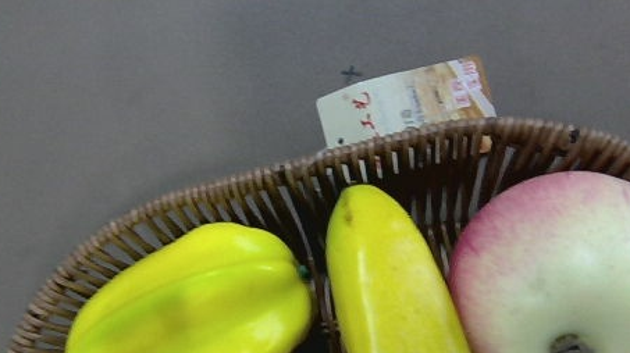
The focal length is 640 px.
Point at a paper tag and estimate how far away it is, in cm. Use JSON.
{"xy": [447, 91], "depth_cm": 27.4}
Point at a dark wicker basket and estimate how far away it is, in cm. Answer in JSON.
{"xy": [444, 170], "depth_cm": 24.5}
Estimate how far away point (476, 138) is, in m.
0.234
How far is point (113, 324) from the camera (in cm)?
22.4
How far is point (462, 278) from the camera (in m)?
0.205
